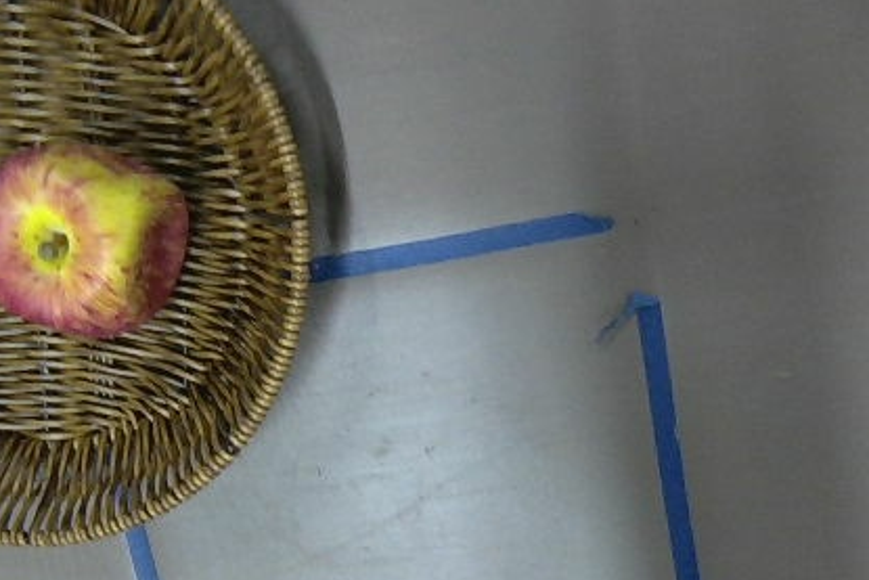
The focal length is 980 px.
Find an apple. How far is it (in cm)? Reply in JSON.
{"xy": [78, 248], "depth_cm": 33.5}
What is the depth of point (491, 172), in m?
0.388
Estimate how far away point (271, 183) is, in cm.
36.9
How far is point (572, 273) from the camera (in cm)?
39.6
